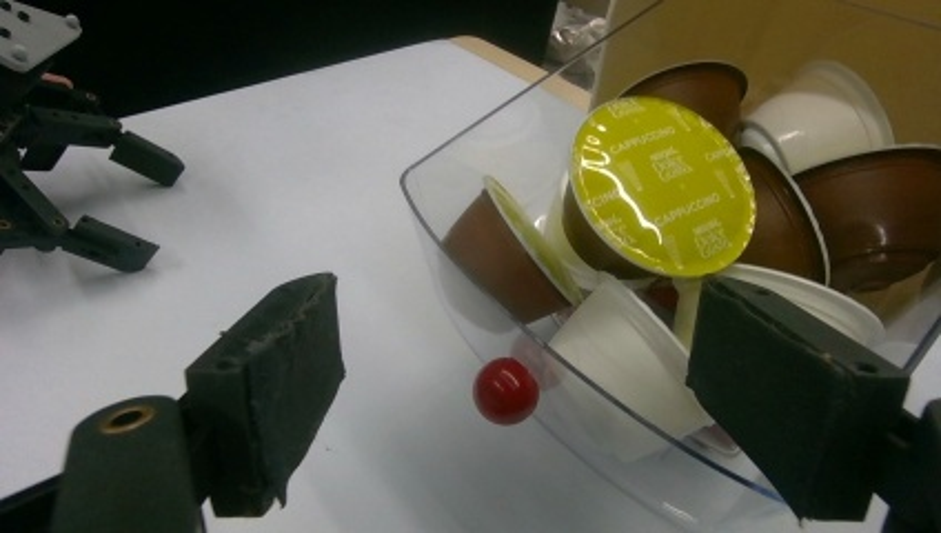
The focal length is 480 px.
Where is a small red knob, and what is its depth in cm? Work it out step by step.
Position in the image: (507, 389)
Opposite edges: (506, 358), (506, 425)
Size in the image = 425 − 358 = 67 px
Actual size ≈ 1.6 cm
Distance from the camera = focal length × actual size ÷ size in the image = 480 × 1.6 ÷ 67 = 11.5 cm
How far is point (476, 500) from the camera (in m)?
0.21
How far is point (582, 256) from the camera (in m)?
0.13
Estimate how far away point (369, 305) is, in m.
0.28
